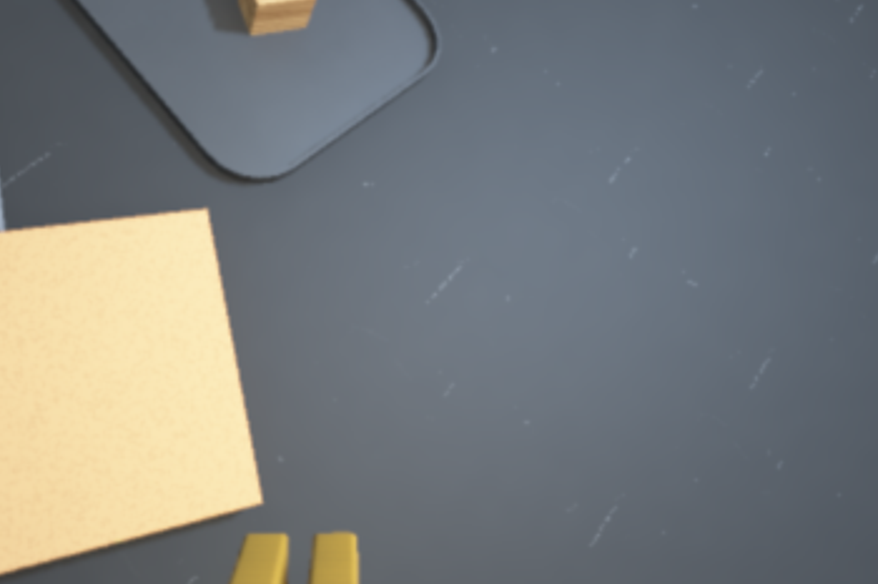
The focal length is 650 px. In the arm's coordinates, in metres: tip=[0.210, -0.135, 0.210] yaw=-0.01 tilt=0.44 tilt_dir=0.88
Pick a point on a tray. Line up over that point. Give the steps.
Tray: pixel (194, 26)
Where the gripper would land: (208, 502)
Gap right in the picture ≈ -0.024 m
Gap up in the picture ≈ 0.300 m
Picture right, in the arm's axes = (cos(yaw), sin(yaw)) = (cos(-0.01), sin(-0.01)) = (1.000, -0.010)
Picture up, in the arm's axes = (-sin(yaw), cos(yaw)) = (0.010, 1.000)
Move = gap right * picture right + gap up * picture up = -0.024 * (1.000, -0.010) + 0.300 * (0.010, 1.000) = (-0.021, 0.300) m
New position = tip + move = (0.210, -0.135) + (-0.021, 0.300) = (0.189, 0.165) m
Length of the move = sqrt((-0.021)^2 + 0.300^2) = 0.301 m
Lined up to begin with (within 0.02 m)? 0.301 >= 0.02, so no
